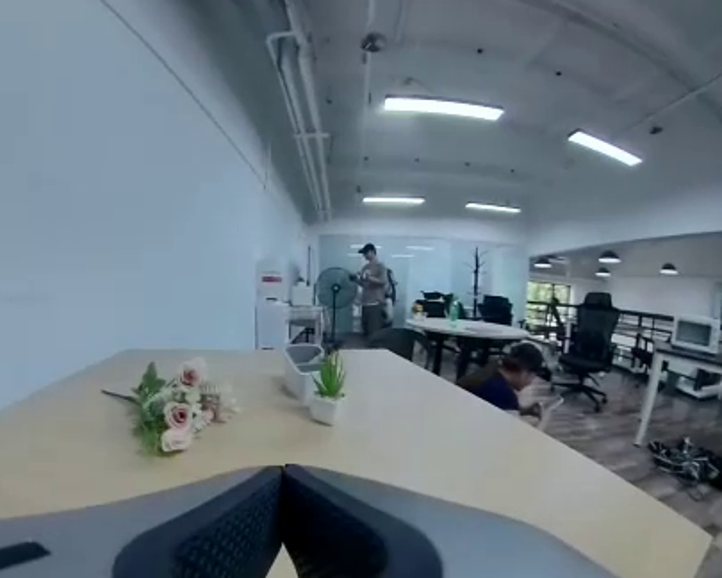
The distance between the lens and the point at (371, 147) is 4.4 m.
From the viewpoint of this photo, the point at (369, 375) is 0.7 m away.
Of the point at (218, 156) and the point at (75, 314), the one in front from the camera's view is the point at (75, 314).
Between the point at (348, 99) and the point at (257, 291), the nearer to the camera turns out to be the point at (257, 291).
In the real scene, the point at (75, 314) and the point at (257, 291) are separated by 2.0 m, point to point.
